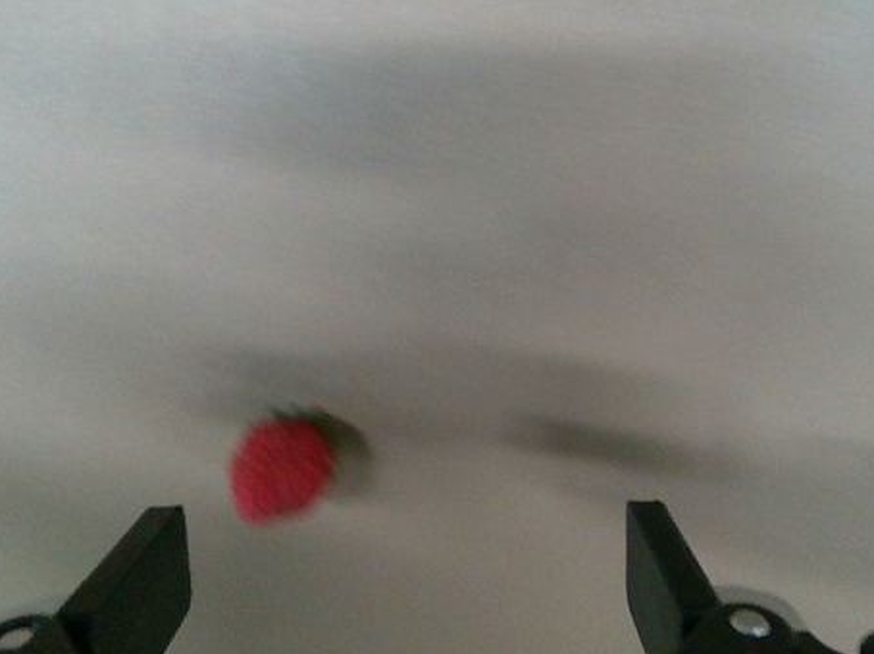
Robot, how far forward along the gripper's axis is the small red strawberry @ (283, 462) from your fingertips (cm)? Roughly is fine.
roughly 6cm
